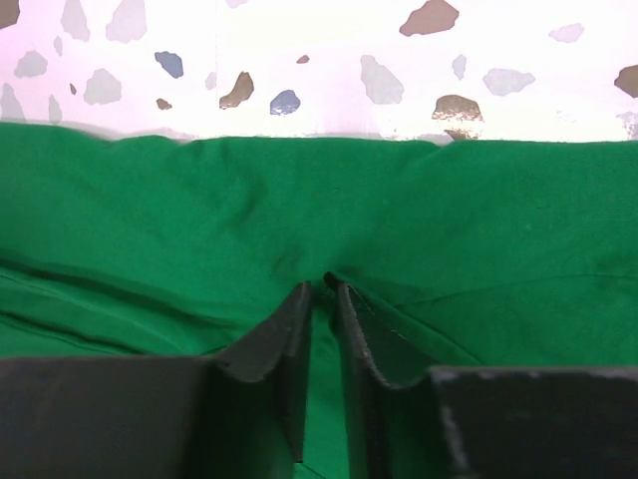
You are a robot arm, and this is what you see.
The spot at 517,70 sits 6 in from the camera.
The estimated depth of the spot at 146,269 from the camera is 7 in.
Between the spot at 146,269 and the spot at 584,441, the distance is 7 in.
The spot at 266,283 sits 7 in from the camera.
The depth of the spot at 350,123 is 6 in.
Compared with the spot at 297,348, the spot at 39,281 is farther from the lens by 4 in.
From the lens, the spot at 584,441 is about 1 in away.
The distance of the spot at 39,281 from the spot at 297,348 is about 7 in.
